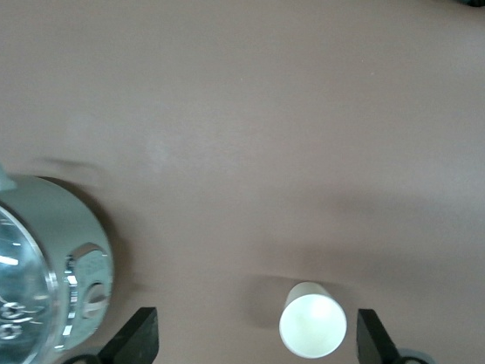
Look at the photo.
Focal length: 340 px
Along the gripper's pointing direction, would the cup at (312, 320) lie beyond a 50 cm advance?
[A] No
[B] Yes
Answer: A
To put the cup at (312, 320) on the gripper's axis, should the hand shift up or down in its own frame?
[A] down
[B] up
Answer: A
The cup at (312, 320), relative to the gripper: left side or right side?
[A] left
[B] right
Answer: B
